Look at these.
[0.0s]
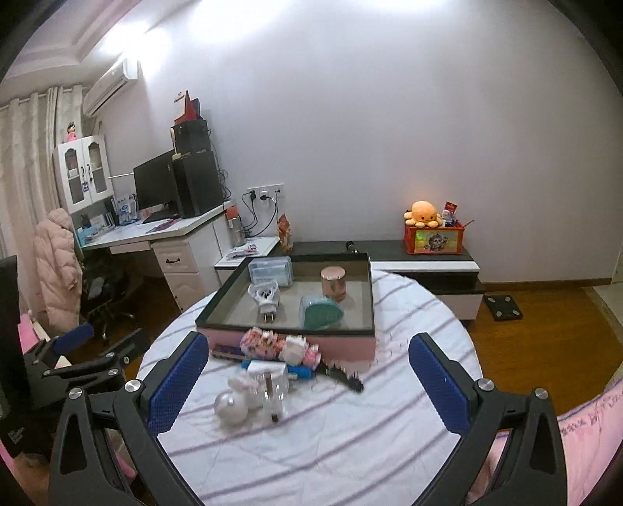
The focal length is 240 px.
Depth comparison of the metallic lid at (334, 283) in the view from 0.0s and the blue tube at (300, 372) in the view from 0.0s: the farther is the metallic lid.
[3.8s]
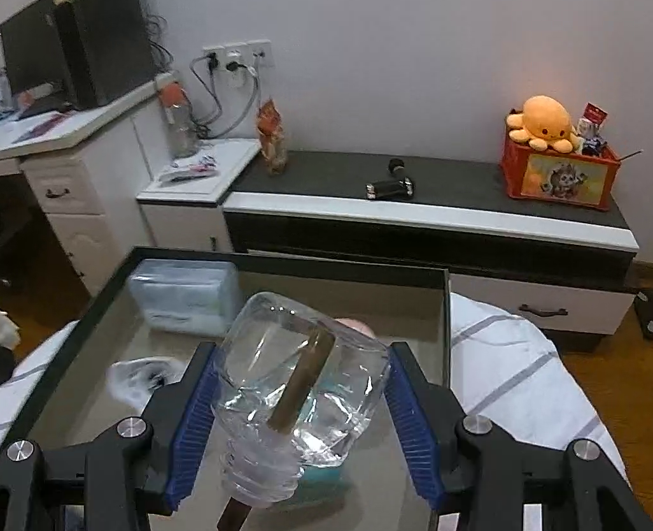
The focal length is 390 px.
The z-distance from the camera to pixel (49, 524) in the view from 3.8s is 50 mm.
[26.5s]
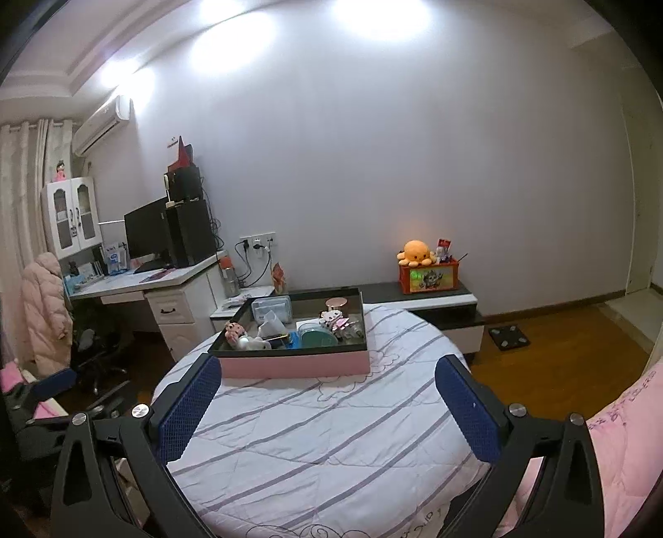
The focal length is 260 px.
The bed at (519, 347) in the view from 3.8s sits 289 mm from the camera.
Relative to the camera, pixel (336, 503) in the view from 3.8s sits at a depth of 210 mm.
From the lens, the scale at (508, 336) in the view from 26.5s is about 1394 mm away.
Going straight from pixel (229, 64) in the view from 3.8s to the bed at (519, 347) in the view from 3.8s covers 1213 mm.
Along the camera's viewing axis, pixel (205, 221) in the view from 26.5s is 1468 mm out.
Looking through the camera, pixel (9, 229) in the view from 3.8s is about 1719 mm away.
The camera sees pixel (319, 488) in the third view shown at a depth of 201 mm.
